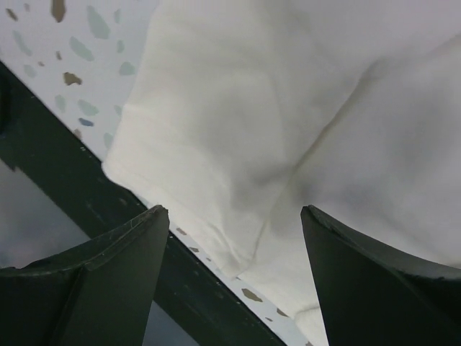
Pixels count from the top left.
the cloth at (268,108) fingertip range (cm) = 6
